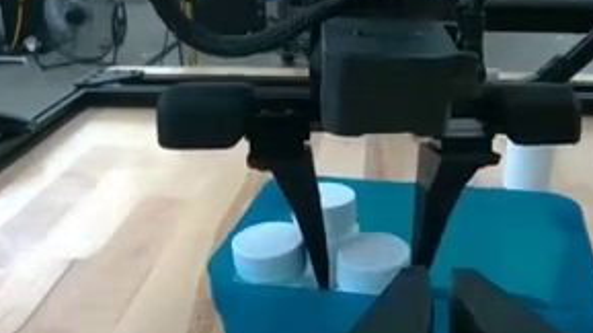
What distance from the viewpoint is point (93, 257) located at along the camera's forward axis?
0.50 m

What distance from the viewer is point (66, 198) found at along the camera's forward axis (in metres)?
0.59

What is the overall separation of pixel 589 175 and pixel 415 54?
0.43 metres

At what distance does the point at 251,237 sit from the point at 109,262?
0.18 m

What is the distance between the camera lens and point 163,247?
504mm

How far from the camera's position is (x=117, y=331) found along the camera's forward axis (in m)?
0.41

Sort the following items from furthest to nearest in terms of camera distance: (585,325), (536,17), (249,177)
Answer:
(536,17) > (249,177) > (585,325)

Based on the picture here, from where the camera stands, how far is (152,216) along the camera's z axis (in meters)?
0.55

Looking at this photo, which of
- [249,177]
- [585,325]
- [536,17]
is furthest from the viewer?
[536,17]

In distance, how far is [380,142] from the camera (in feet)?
2.29

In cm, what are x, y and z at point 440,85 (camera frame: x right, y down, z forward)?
(5.3, -2.9, 23.8)

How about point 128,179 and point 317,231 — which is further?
point 128,179

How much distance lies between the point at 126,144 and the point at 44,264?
234 millimetres

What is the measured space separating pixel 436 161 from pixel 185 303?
0.680 ft

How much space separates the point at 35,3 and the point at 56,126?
3217 millimetres

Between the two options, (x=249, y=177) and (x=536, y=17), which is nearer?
(x=249, y=177)

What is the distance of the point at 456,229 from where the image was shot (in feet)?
1.35

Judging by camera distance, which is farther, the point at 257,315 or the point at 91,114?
the point at 91,114

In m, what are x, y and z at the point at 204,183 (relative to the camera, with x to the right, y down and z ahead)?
(-0.080, 0.016, 0.609)

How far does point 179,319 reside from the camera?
1.376ft

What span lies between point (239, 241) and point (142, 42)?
3.52m

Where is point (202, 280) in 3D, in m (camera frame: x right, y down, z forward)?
(-0.062, 0.077, 0.459)

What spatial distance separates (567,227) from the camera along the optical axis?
0.38 metres
